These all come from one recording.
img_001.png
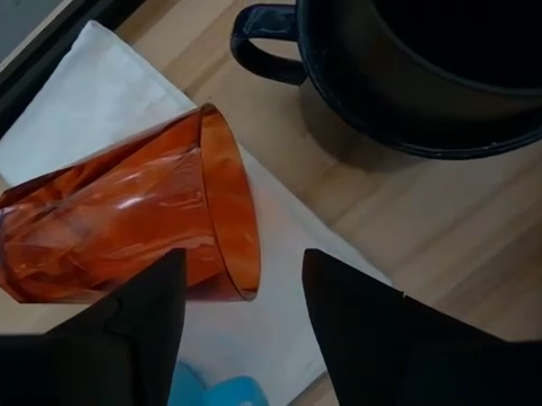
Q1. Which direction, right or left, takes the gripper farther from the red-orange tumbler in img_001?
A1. right

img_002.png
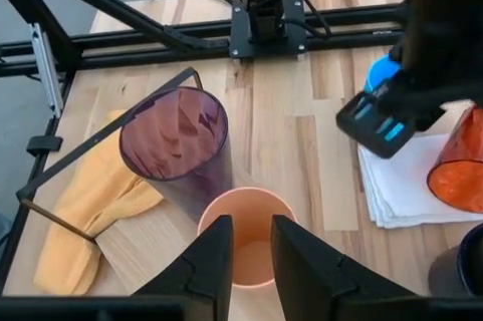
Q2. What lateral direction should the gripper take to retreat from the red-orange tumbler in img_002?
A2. left

